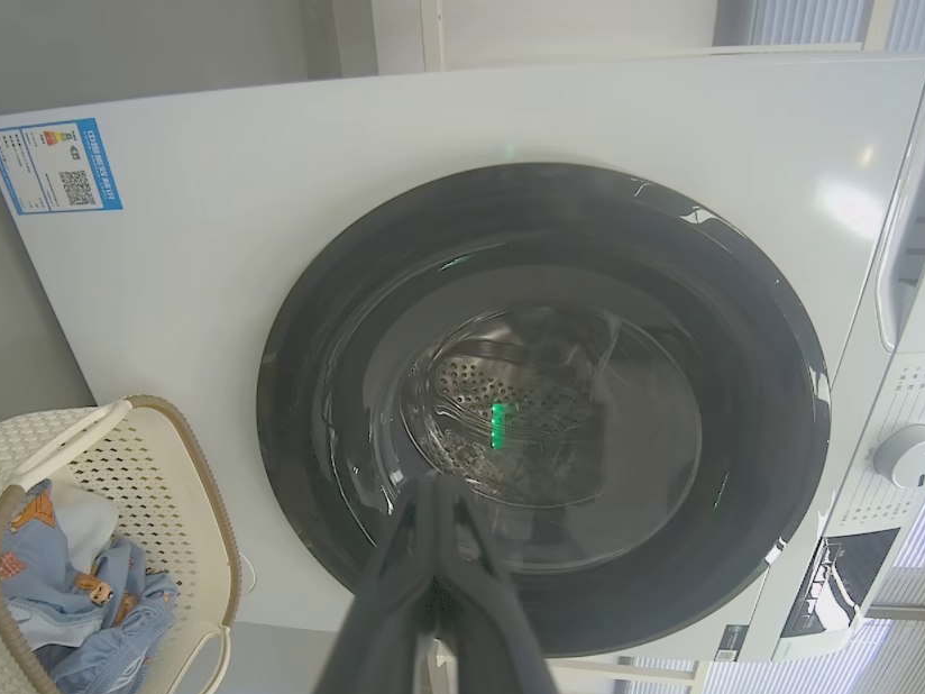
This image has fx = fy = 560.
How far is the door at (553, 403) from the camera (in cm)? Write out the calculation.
Actual size ≈ 43.7 cm
Edge pixels: (277, 314), (813, 487)
Size in the image = sqrt((813 - 277)^2 + (487 - 314)^2) = 563 px
Depth = focal length * actual size / size in the image = 560 * 43.7 / 563 = 43.5 cm
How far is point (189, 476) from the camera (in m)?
0.546
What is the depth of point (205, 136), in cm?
39.8
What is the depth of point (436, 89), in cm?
36.5
